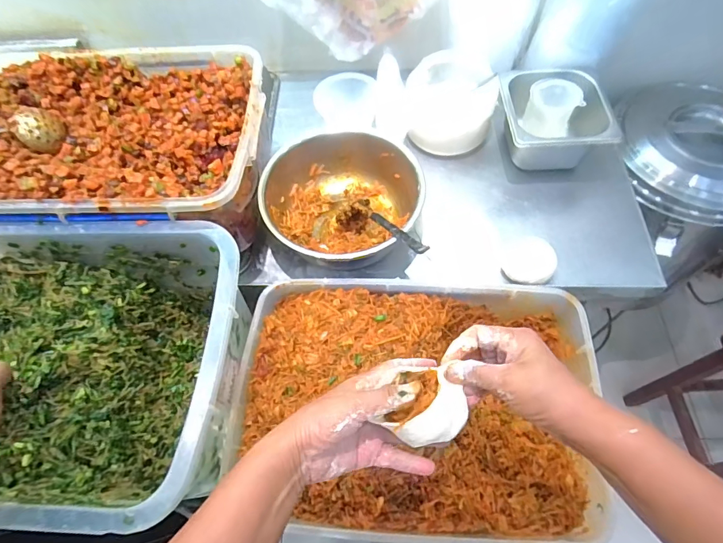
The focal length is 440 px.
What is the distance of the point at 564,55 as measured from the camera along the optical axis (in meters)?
0.689

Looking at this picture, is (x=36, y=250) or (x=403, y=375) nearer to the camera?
(x=403, y=375)

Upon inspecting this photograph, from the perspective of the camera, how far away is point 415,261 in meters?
0.655

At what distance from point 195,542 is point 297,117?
709 mm

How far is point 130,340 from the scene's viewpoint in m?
0.590

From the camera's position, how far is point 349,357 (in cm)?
53.2

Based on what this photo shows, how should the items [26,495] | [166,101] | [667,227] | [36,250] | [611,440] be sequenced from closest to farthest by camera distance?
[611,440]
[26,495]
[36,250]
[166,101]
[667,227]

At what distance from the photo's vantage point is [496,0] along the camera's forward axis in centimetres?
66.0

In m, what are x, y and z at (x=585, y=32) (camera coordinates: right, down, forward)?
(0.337, -0.358, 0.656)

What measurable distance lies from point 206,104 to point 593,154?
601 millimetres

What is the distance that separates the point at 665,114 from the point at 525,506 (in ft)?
2.237

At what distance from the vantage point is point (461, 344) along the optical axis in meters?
0.378

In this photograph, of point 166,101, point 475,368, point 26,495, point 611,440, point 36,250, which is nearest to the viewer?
point 611,440

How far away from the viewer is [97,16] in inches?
31.66

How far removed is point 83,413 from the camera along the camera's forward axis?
1.735 ft

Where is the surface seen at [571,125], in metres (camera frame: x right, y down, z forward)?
(0.351, -0.243, 0.730)

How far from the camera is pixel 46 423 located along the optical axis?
519mm

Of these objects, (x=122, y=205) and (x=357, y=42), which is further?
(x=357, y=42)

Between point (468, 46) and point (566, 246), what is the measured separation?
0.348m

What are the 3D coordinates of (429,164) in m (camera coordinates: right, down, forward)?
(0.115, -0.180, 0.735)

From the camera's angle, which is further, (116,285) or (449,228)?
(449,228)

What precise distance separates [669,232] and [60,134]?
3.045 feet

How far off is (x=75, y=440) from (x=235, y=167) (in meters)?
0.375
